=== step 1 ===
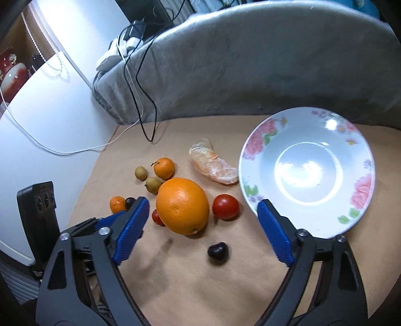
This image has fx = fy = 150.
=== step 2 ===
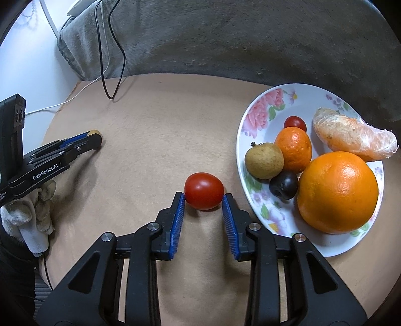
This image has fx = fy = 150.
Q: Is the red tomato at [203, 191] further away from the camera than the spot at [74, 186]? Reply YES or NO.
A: NO
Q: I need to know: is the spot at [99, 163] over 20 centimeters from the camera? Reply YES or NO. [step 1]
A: YES
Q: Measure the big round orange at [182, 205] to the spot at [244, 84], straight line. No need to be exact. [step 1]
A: 20 centimeters
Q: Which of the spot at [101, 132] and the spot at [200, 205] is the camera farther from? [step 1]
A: the spot at [101, 132]
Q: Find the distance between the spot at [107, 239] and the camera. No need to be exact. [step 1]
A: 6 centimeters
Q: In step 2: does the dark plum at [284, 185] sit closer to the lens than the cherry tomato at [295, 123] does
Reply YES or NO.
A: YES
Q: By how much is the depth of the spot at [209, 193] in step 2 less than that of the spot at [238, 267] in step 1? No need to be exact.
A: 2 centimeters
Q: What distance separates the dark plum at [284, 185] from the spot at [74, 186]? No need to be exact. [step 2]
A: 25 centimeters
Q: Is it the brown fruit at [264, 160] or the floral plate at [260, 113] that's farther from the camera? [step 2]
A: the floral plate
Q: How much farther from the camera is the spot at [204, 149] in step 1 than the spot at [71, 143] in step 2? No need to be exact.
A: 10 centimeters
